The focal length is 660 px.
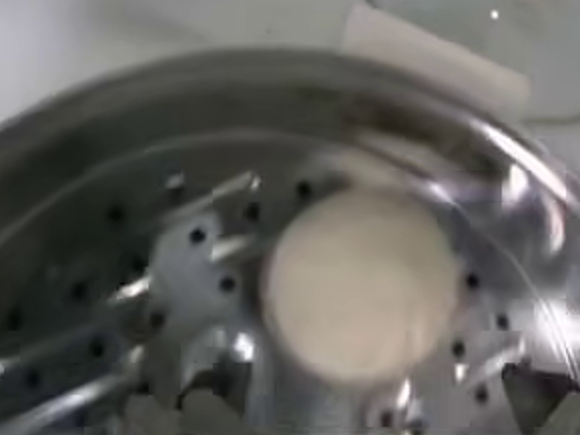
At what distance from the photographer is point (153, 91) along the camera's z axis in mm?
215

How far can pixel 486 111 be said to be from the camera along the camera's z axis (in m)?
0.226

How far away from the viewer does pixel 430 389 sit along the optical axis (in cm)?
27.9

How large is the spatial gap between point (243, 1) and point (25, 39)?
0.145 m

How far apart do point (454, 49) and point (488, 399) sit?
15.2cm

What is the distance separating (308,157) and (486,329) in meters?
0.111

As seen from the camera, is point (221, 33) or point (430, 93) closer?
point (430, 93)

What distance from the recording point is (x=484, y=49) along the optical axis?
47.8cm

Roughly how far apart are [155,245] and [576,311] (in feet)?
0.567

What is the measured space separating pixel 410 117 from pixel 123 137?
0.105 meters

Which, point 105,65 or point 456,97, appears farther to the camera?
point 105,65

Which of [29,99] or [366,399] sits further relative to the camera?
[29,99]

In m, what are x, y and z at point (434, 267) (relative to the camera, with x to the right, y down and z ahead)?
(0.055, 0.019, 0.246)

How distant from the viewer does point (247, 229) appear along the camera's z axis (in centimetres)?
27.8

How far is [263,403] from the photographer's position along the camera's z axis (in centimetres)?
26.9

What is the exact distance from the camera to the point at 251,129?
0.277 meters

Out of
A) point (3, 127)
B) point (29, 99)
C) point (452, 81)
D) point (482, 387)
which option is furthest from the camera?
point (29, 99)

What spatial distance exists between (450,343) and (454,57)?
0.123m

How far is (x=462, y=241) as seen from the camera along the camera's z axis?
0.285 metres

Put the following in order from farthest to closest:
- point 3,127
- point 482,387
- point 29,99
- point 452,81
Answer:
point 29,99 → point 482,387 → point 452,81 → point 3,127

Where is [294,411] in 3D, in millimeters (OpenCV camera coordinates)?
(2, 80, 269)

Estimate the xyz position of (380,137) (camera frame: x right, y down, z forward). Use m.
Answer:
(0.038, -0.033, 0.268)

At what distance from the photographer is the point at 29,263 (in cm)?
26.0
